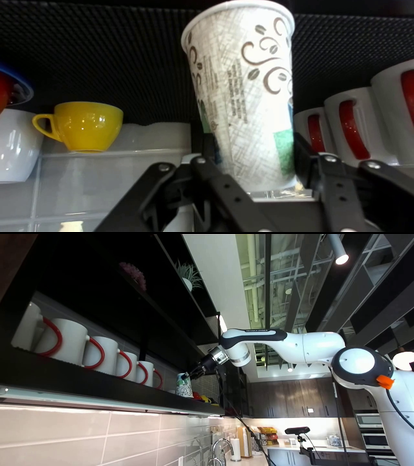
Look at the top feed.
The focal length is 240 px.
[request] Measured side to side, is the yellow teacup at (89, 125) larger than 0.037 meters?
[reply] yes
